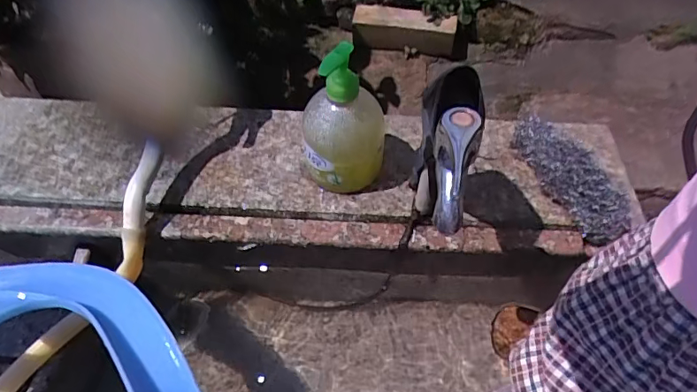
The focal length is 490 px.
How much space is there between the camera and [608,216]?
0.49 meters

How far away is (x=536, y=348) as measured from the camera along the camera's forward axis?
30.1cm

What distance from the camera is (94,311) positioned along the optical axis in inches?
18.90

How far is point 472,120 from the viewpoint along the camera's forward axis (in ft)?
0.98

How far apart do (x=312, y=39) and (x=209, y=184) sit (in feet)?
3.46

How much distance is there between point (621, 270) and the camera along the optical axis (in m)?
0.24

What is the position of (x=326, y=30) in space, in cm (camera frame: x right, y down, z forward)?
(-6.6, -50.8, 150.8)

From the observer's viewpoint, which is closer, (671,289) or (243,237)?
(671,289)

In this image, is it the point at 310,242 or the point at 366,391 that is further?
the point at 366,391

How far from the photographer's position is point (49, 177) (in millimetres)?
573

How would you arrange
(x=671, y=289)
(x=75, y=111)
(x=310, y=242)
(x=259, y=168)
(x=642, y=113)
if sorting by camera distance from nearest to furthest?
(x=671, y=289) < (x=310, y=242) < (x=259, y=168) < (x=75, y=111) < (x=642, y=113)

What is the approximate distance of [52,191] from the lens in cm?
56.0

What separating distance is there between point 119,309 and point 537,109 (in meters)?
1.08

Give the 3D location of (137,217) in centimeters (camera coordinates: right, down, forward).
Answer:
(-21.4, 2.2, 49.9)

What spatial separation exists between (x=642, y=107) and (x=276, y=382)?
115.4cm

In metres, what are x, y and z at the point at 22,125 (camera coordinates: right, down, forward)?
(-0.413, -0.089, 0.623)

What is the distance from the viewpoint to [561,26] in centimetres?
127.0

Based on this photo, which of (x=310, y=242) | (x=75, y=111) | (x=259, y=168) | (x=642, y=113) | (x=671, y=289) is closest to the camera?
(x=671, y=289)

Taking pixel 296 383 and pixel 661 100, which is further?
pixel 661 100

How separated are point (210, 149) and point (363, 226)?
21.4cm

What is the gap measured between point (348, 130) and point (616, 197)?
27.9 cm

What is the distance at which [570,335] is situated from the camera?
0.26 meters

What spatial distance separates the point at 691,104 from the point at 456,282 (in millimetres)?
1084
